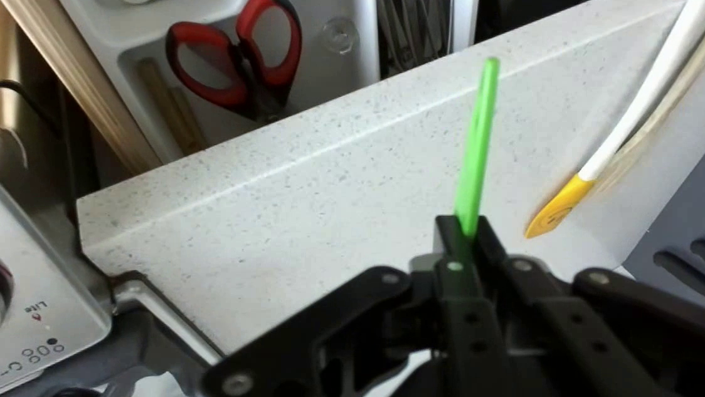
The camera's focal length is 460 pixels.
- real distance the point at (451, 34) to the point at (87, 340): 13.7 inches.
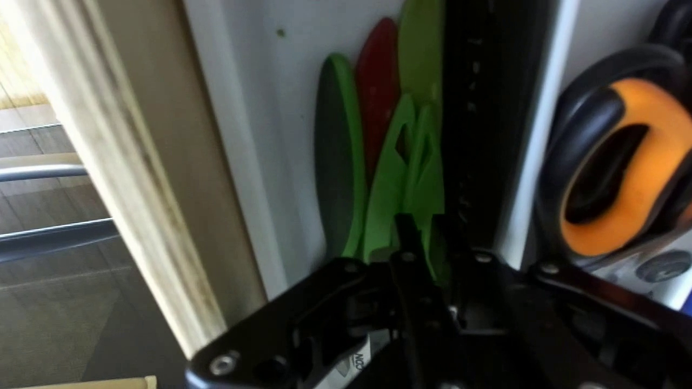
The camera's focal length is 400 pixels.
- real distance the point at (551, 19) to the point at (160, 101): 4.0 inches.
